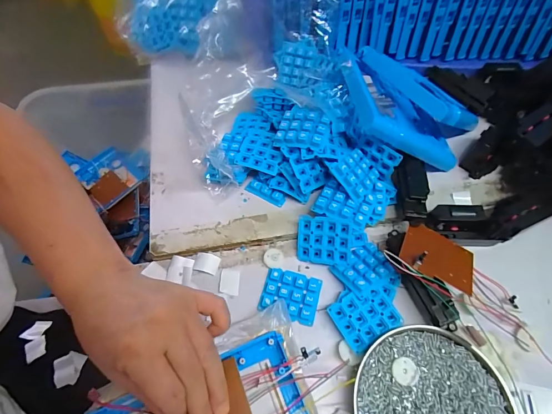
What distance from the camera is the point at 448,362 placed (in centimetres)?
29.5

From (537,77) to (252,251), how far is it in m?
0.445

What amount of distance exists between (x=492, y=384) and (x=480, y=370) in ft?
0.042

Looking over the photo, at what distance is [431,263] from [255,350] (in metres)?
0.189

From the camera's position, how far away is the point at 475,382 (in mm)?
283

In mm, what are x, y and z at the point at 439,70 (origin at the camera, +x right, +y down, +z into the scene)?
(246, -206, 474)

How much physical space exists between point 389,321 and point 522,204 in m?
0.206

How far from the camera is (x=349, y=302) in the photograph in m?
0.318

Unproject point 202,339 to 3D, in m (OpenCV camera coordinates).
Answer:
(-0.057, 0.103, 0.244)

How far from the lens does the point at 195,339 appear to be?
239 mm

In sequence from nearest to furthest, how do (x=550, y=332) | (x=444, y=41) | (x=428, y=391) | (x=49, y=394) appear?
(x=428, y=391), (x=49, y=394), (x=550, y=332), (x=444, y=41)

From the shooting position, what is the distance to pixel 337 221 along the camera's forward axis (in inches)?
13.17

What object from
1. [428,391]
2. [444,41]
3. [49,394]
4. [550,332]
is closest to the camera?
[428,391]

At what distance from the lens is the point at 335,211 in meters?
0.336

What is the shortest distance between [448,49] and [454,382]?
1.480ft

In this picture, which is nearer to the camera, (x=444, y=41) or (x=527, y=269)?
(x=527, y=269)

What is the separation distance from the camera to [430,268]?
30.6 centimetres

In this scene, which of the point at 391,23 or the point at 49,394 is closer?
the point at 49,394

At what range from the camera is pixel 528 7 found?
424 mm

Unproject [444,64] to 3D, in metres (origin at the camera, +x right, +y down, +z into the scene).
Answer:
(0.259, -0.219, 0.485)

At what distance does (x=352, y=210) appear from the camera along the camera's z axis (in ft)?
1.102

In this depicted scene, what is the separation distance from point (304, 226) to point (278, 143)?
0.100 m
